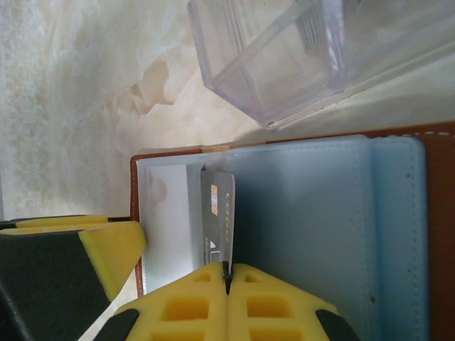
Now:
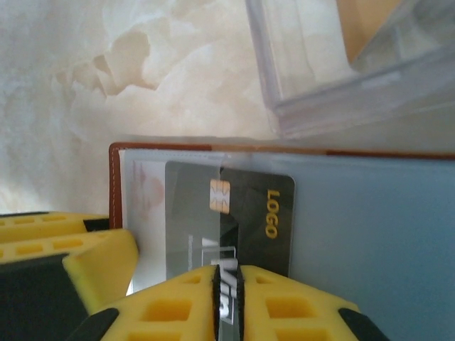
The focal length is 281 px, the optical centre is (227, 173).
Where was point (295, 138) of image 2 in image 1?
[278, 129]
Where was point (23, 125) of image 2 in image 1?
[84, 148]
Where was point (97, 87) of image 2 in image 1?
[134, 110]
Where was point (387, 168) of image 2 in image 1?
[346, 140]
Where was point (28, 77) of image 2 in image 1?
[88, 109]
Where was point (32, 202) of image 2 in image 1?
[90, 210]
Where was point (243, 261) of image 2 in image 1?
moved
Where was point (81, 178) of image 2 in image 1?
[123, 187]
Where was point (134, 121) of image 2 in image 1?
[159, 133]
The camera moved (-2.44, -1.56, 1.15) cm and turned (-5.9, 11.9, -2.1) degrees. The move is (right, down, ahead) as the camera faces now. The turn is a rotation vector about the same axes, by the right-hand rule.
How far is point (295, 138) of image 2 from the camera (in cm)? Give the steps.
Match in image 1: (278, 129)
Lens distortion: small
Without the rotation = (278, 129) rotated by (5.9, -11.9, 2.1) degrees = (222, 101)
Shift in x = 222 − 295 = -73 px
Pixels from centre = 222 − 227 = -5 px
Depth = (focal length × move right − pixels from centre × move ahead) ÷ shift = (281 × (-2.44) − (-5) × 1.15) ÷ (-73) = (-685.64 − (-5.75)) ÷ (-73) = -679.89 ÷ (-73) = 9.3 cm
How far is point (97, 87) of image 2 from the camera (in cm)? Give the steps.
Match in image 1: (134, 110)
Lens distortion: small
Without the rotation = (134, 110) rotated by (5.9, -11.9, 2.1) degrees = (62, 66)
Shift in x = 62 − 97 = -35 px
Pixels from centre = 62 − 227 = -165 px
Depth = (focal length × move right − pixels from centre × move ahead) ÷ shift = (281 × (-2.44) − (-165) × 1.15) ÷ (-35) = (-685.64 − (-189.75)) ÷ (-35) = -495.89 ÷ (-35) = 14.2 cm
